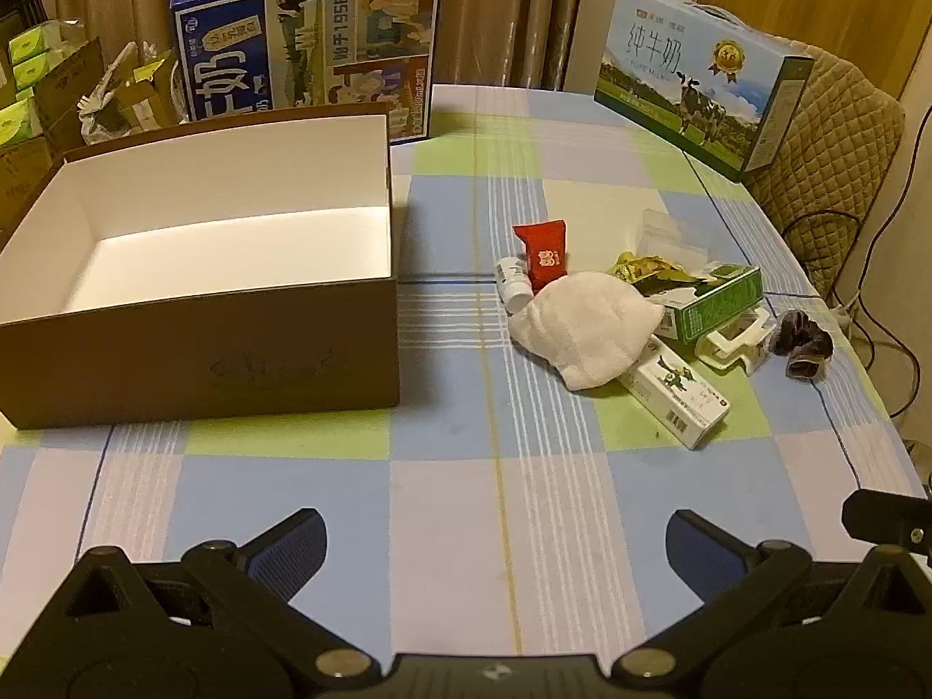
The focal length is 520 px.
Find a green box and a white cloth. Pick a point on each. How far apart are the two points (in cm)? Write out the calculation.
Green box: pixel (697, 308), depth ≈ 38.2 cm
White cloth: pixel (588, 324), depth ≈ 35.4 cm
Gap in the image plane ≈ 9.5 cm
Depth gap = 38.2 − 35.4 = 2.8 cm
Distance = √(gap in the image plane² + depth gap²) = √(9.5² + 2.8²) = 9.9 cm
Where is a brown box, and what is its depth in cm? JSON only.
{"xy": [213, 267], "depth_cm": 41.8}
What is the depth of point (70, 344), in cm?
24.0
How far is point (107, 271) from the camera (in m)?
0.402
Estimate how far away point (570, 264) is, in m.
0.470
